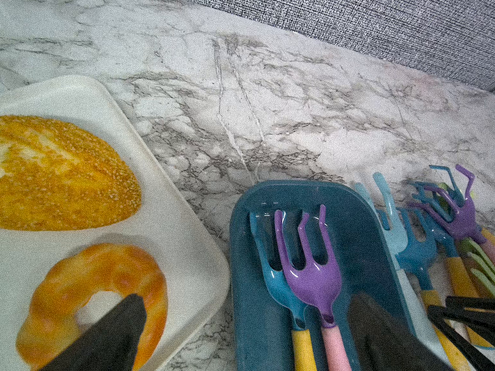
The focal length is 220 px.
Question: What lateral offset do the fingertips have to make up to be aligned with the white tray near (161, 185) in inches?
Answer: left: 3.6 inches

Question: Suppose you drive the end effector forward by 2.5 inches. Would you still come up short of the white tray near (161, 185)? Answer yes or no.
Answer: yes

